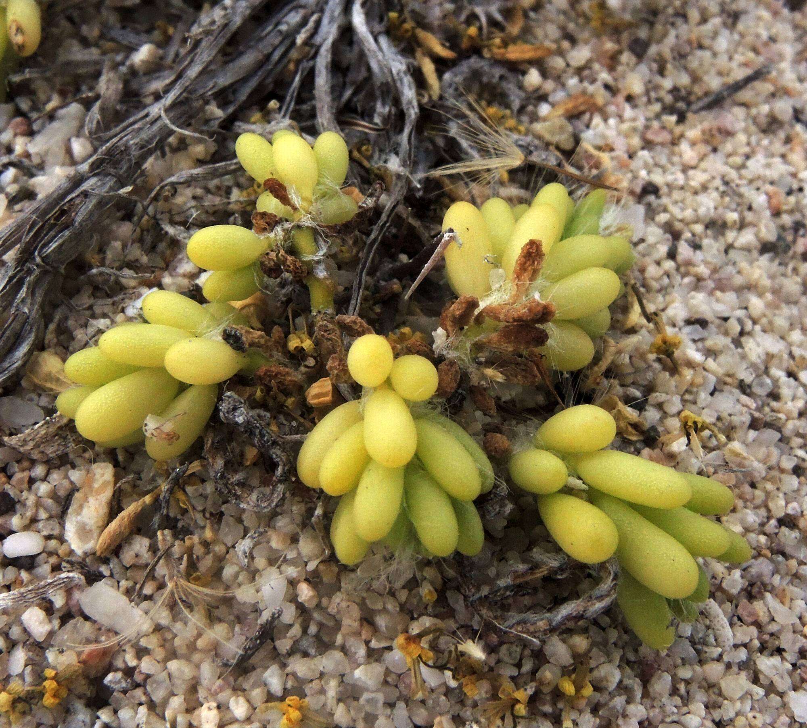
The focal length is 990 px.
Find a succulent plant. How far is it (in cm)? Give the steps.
Position in the image: (628, 516)
Edge pixels: (538, 429), (707, 595)
Apparent size = √((707 - 538)² + (595 - 429)²) = 237 px
True size ≈ 2.7 cm
Distance = focal length × true size / apparent size = 990 × 2.7 / 237 = 11.3 cm
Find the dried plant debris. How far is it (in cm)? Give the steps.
Position in the image: (543, 617)
Edge pixels: (477, 609), (615, 588)
Apparent size = √((615 - 477)² + (609 - 588)²) = 140 px
True size ≈ 1.6 cm
Distance = focal length × true size / apparent size = 990 × 1.6 / 140 = 11.3 cm
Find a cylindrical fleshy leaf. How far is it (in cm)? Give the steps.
Position in the image: (632, 479)
Edge pixels: (569, 459), (690, 495)
Apparent size = √((690 - 569)² + (495 - 459)²) = 126 px
True size ≈ 1.4 cm
Distance = focal length × true size / apparent size = 990 × 1.4 / 126 = 11.0 cm
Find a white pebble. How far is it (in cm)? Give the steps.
Position in the image: (89, 508)
Edge pixels: (76, 553), (104, 462)
Apparent size = √((104 - 76)² + (553 - 462)²) = 95 px
True size ≈ 1.1 cm
Distance = focal length × true size / apparent size = 990 × 1.1 / 95 = 11.5 cm
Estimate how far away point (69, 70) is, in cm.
14.6
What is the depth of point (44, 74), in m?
0.144
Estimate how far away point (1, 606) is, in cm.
11.4
